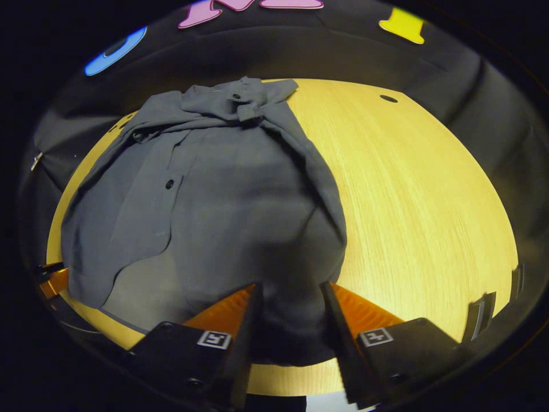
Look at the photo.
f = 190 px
Which of the spot at pixel x=333, y=258 and the spot at pixel x=391, y=104 is at the front, depth-wise? Answer in a sentence.

The spot at pixel x=333, y=258 and the spot at pixel x=391, y=104 differ in depth, and the closer of them is the spot at pixel x=333, y=258.

Is a grey garment visible? (Y/N)

Y

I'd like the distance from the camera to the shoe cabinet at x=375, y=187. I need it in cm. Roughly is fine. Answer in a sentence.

No shoe cabinet in view, so I can't say.

How far away does the spot at pixel x=436, y=135 sit from the point where this was shot? I need it in cm. Roughly is fine. Answer in a sentence.

The camera's distance to the spot at pixel x=436, y=135 comes out to 26 centimetres.

